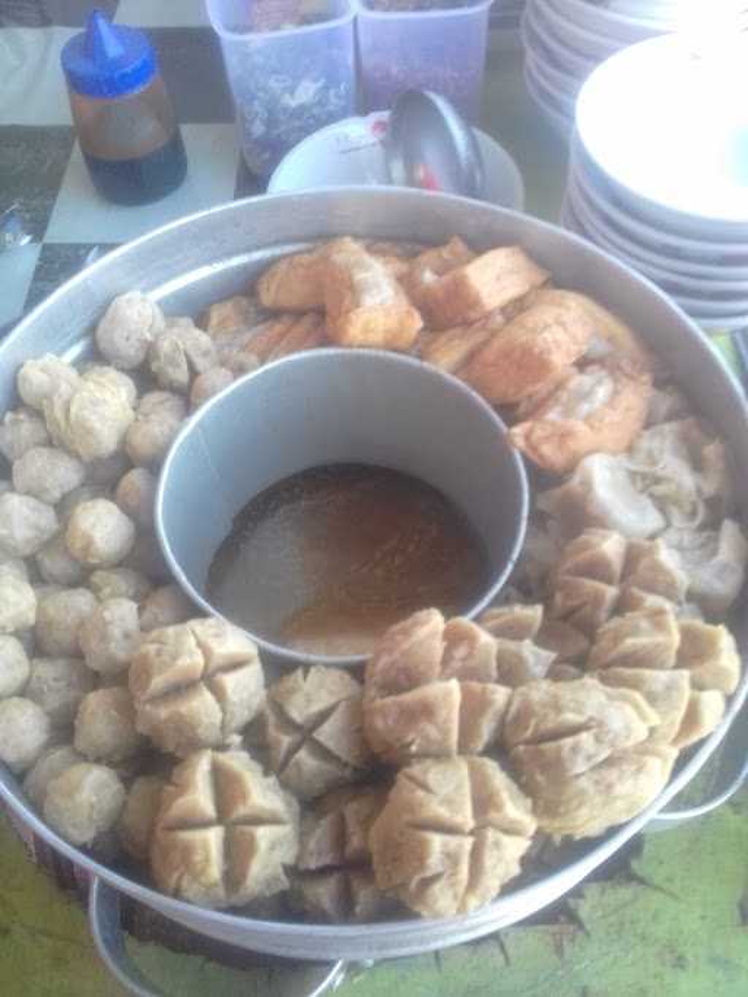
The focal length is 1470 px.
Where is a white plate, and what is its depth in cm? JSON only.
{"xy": [370, 164], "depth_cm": 93.4}
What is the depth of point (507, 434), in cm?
73.2
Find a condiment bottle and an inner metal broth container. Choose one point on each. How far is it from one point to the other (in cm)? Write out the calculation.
Condiment bottle: pixel (123, 113), depth ≈ 90.1 cm
Inner metal broth container: pixel (339, 434), depth ≈ 82.8 cm
Offset in the image plane ≈ 24.0 cm
Depth offset = 90.1 − 82.8 = 7.3 cm
Straight-line distance = √(offset in the image plane² + depth offset²) = √(24.0² + 7.3²) = 25.1 cm
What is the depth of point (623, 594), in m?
0.67
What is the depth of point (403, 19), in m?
0.90
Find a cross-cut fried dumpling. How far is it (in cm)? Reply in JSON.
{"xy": [450, 835], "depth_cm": 59.4}
